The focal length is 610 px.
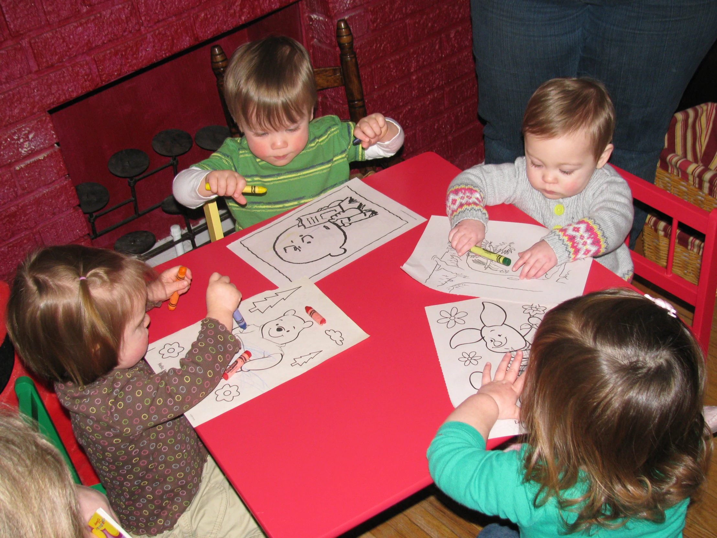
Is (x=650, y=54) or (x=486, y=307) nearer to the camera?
(x=486, y=307)

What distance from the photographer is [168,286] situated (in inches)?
44.8

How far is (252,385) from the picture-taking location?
37.4 inches

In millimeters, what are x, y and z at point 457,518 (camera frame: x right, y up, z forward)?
(242, -605, 1490)

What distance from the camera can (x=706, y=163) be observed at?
1995 millimetres

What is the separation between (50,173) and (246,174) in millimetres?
504

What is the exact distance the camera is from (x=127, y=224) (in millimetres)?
2043

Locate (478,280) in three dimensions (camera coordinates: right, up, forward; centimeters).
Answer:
(21, -2, 110)

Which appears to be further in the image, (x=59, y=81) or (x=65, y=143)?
(x=65, y=143)

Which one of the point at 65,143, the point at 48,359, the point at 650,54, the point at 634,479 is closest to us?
the point at 634,479

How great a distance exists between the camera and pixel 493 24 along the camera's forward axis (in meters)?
1.46

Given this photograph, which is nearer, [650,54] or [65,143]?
[650,54]

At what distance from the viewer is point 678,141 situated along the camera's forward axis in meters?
1.98

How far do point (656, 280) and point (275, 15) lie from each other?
1.38 m

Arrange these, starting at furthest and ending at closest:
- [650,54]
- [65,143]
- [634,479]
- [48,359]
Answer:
[65,143], [650,54], [48,359], [634,479]

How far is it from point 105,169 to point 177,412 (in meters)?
1.23

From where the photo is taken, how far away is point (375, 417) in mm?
879

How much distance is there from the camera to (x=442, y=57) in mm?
2184

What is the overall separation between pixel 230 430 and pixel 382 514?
2.51 ft

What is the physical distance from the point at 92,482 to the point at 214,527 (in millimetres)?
415

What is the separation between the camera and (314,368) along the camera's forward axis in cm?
96

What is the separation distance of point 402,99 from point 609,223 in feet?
3.77

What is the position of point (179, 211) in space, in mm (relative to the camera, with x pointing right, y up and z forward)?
(-593, 189, 2029)
